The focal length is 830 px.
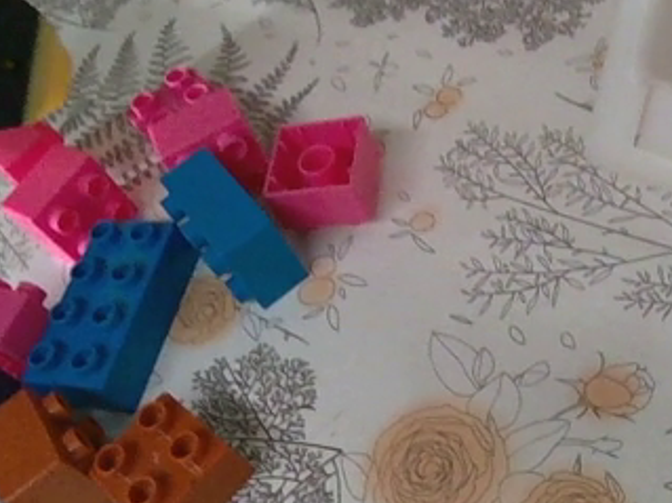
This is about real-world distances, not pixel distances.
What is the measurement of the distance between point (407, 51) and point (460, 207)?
8.6 centimetres

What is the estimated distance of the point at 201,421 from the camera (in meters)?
0.24

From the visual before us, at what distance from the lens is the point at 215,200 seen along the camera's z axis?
275 millimetres

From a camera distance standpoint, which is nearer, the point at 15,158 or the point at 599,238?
the point at 599,238

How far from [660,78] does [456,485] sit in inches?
4.98

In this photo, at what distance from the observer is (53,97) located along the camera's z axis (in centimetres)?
29.1

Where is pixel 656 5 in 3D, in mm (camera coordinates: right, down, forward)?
(86, -67, 215)

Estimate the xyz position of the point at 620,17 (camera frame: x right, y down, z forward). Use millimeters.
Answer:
(78, -65, 222)

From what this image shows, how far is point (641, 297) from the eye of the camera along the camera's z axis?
0.770 feet

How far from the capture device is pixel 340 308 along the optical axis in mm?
273

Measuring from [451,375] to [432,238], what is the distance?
0.173ft

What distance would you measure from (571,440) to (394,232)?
98 mm

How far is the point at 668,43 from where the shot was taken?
0.23 metres

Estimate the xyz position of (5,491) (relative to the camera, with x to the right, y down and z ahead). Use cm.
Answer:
(-8.9, 6.6, 23.6)

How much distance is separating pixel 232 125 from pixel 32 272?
10.2cm

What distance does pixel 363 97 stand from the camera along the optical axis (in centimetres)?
32.7

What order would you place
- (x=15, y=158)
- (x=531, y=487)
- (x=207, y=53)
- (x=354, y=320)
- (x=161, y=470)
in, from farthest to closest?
(x=207, y=53) > (x=15, y=158) > (x=354, y=320) > (x=161, y=470) > (x=531, y=487)

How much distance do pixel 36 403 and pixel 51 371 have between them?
0.02 meters

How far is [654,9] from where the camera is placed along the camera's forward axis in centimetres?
21.5

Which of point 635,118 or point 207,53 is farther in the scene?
point 207,53

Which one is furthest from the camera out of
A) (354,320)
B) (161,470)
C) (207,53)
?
(207,53)

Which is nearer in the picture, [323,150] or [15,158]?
[323,150]

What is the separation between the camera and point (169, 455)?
0.23 m
